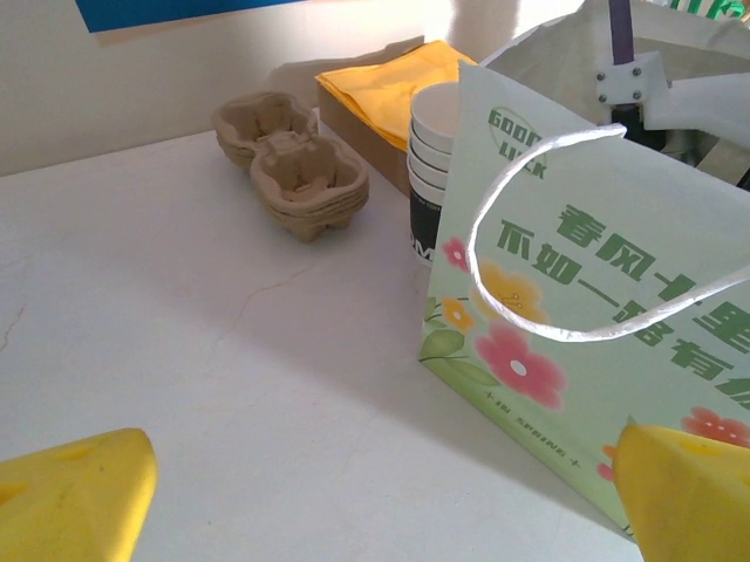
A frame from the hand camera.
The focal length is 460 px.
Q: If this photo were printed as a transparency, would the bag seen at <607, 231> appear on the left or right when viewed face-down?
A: left
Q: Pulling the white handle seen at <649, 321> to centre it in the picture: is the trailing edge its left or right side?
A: right
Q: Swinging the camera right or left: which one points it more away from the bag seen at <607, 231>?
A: left
